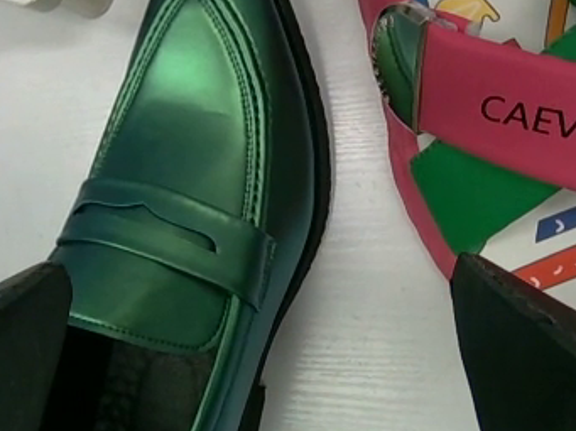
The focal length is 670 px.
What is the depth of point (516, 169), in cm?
23.1
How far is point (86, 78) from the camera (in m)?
0.364
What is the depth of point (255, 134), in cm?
28.7
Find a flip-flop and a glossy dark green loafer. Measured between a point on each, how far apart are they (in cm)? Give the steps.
Flip-flop: pixel (539, 163), depth ≈ 22.4 cm
Glossy dark green loafer: pixel (186, 247), depth ≈ 26.8 cm
Offset in the image plane ≈ 12.9 cm
Depth offset = 26.8 − 22.4 = 4.4 cm
Distance = √(offset in the image plane² + depth offset²) = √(12.9² + 4.4²) = 13.6 cm
